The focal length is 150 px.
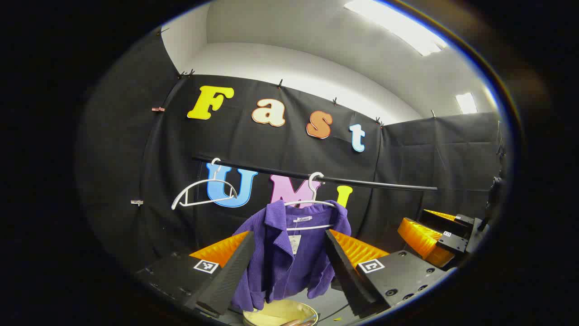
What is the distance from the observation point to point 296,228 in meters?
0.36

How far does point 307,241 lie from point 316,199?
1.781 feet

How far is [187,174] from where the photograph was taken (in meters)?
0.74

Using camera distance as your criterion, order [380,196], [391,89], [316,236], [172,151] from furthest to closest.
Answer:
[391,89] → [380,196] → [172,151] → [316,236]

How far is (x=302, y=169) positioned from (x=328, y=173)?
0.617 ft

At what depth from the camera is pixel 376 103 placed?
56.90 inches

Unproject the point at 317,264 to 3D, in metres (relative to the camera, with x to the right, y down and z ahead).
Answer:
(0.099, 0.381, 0.375)

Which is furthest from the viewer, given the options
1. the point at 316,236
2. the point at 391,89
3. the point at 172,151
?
the point at 391,89

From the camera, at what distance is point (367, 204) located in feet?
3.12

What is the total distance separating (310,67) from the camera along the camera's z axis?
149.0 centimetres

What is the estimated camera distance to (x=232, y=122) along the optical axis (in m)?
0.86

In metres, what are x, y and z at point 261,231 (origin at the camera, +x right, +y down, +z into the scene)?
(-0.066, 0.178, 0.311)

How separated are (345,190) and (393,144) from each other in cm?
57.2

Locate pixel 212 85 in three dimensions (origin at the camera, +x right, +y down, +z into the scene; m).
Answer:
(-0.596, -0.714, 0.857)

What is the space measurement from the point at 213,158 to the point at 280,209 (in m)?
0.67

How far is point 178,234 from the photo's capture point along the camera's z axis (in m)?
0.66

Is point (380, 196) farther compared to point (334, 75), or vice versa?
point (334, 75)

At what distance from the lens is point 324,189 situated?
92.7 cm

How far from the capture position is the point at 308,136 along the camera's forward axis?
97.1 centimetres

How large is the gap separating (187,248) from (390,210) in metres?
1.47

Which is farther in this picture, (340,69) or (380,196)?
(340,69)

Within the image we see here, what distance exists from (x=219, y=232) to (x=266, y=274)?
0.59 meters

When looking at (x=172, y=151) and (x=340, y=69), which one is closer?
(x=172, y=151)
